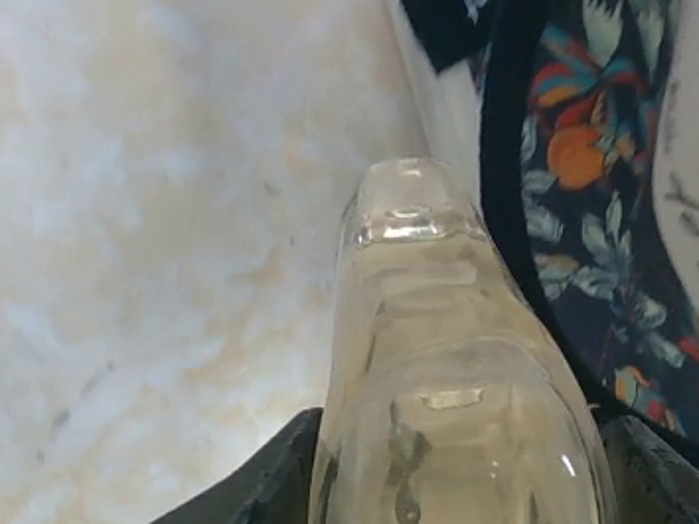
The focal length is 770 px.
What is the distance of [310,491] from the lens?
12.4cm

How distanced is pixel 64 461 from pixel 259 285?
10.6 cm

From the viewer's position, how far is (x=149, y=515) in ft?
1.09

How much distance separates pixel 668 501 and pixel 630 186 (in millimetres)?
210

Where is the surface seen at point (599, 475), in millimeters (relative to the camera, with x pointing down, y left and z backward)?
(35, -41, -122)

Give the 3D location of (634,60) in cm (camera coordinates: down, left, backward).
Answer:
(-7.5, -10.6, -28.1)

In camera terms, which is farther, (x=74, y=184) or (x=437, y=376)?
(x=74, y=184)

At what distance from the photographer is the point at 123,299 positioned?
0.34 m

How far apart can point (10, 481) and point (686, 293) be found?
26.9 centimetres

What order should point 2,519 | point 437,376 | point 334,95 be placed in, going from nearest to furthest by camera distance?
point 437,376, point 2,519, point 334,95

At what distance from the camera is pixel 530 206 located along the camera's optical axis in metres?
0.35

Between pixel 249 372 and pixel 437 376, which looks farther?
pixel 249 372

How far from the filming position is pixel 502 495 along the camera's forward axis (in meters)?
0.11

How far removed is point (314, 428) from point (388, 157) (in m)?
0.24

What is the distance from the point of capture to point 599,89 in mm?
301

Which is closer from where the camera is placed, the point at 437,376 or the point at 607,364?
the point at 437,376

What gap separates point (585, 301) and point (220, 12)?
201 mm

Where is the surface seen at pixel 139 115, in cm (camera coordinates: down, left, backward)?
(-5.9, 8.5, -34.2)

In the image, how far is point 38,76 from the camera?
33.6 cm

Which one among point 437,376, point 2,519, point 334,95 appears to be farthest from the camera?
point 334,95

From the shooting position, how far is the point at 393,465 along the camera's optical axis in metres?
0.12

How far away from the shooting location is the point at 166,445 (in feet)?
1.10
